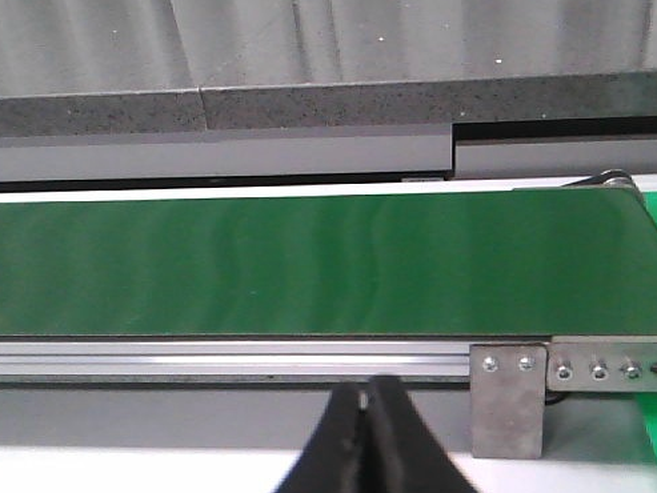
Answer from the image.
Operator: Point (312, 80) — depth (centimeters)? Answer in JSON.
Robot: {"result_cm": 59.2}
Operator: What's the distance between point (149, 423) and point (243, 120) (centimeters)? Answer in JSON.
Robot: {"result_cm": 31.2}
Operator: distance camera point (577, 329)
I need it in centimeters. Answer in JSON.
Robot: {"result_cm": 29.0}
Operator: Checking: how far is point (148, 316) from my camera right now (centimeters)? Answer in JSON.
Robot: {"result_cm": 33.3}
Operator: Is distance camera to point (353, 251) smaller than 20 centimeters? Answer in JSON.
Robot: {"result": false}
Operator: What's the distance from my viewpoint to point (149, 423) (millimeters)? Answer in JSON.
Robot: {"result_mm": 371}
